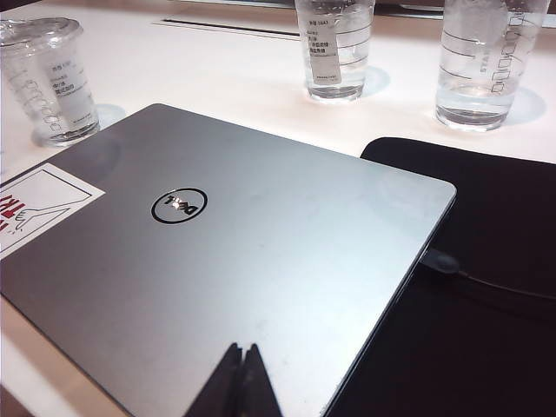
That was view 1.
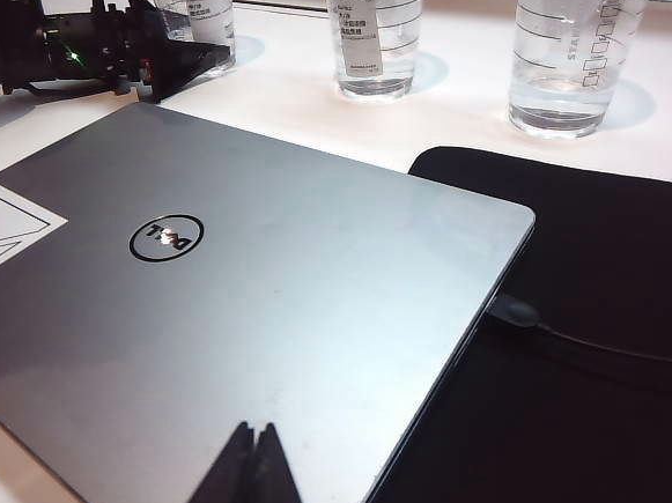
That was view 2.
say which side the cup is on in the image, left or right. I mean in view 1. left
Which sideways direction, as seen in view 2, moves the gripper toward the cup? right
